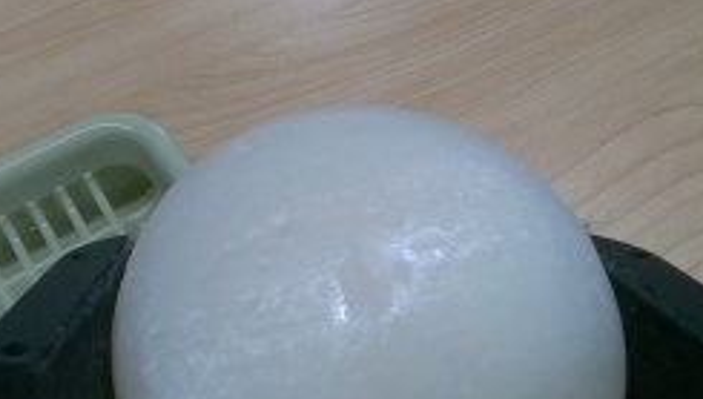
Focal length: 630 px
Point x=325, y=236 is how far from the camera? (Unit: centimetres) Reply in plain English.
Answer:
About 7.1 cm from the camera.
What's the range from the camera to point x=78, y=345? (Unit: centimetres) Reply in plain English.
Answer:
Around 7.0 cm.
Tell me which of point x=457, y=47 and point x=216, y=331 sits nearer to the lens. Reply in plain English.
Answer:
That's point x=216, y=331.
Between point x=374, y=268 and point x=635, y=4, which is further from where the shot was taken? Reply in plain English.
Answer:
Point x=635, y=4 is farther.
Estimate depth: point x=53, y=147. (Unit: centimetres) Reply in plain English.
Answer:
The camera is 16.5 cm from point x=53, y=147.
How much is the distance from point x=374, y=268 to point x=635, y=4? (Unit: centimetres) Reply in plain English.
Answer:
That's roughly 23.9 cm.
